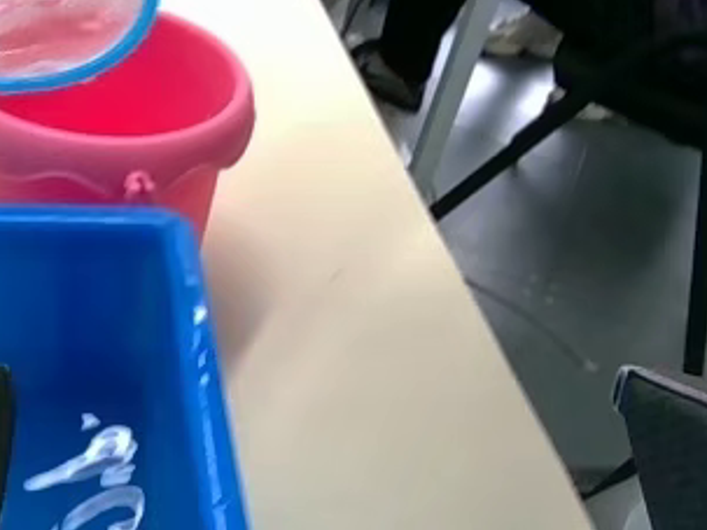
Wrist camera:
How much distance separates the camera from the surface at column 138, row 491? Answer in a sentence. The camera is separated from the surface at column 138, row 491 by 9.9 inches.
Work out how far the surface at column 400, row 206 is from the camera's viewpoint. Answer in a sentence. Measured from the camera, the surface at column 400, row 206 is 18.2 inches away.
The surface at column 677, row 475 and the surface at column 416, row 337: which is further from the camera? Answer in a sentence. Of the pair the surface at column 677, row 475 and the surface at column 416, row 337, the one farther out is the surface at column 416, row 337.
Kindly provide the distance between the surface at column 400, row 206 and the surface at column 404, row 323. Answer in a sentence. Measured in 3D, the distance from the surface at column 400, row 206 to the surface at column 404, row 323 is 3.6 inches.
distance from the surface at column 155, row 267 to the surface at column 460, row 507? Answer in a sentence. Measured in 3D, the distance from the surface at column 155, row 267 to the surface at column 460, row 507 is 5.4 inches.
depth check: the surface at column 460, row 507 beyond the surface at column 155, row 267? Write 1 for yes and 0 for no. 1
